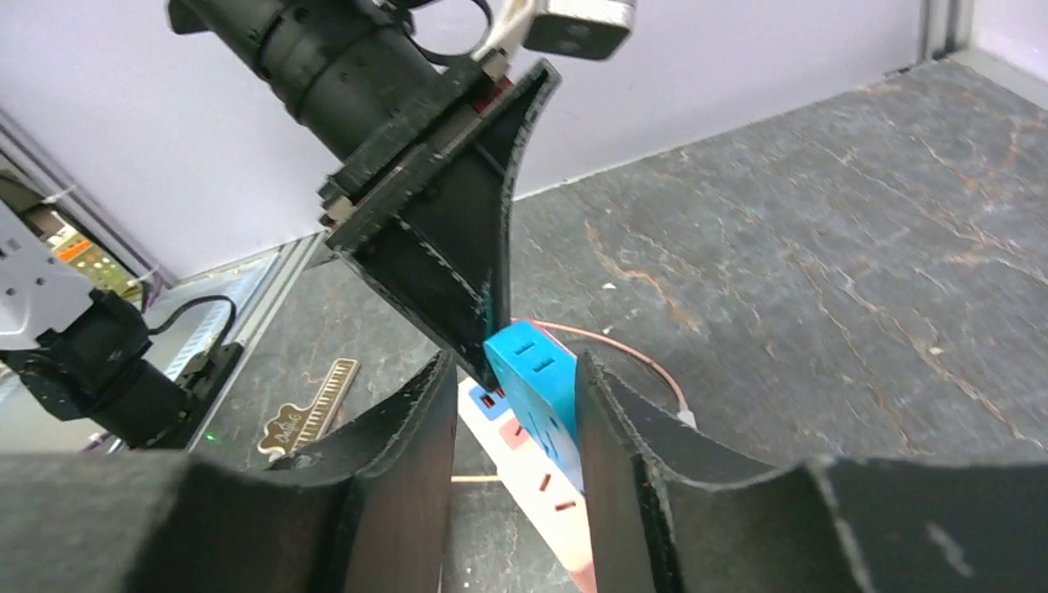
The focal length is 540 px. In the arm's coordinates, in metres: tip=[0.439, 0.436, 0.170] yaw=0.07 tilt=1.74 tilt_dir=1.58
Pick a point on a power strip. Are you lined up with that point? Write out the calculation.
Power strip: at (544, 493)
Going straight down, the gripper lands at: (542, 407)
Error right in the image ≈ -0.016 m
Error up in the image ≈ 0.001 m
Image right, in the arm's axes = (cos(yaw), sin(yaw)) = (cos(0.07), sin(0.07)) = (0.998, 0.070)
Image up, in the arm's axes = (-sin(yaw), cos(yaw)) = (-0.070, 0.998)
Move = error right × image right + error up × image up = -0.016 × (0.998, 0.070) + 0.001 × (-0.070, 0.998) = (-0.016, 0.000) m
Target = tip + move = (0.439, 0.436) + (-0.016, 0.000) = (0.423, 0.436) m
Distance to move = √((-0.016)² + 0.000²) = 0.016 m
Lined up (within 0.02 m)? 0.016 < 0.02, so yes
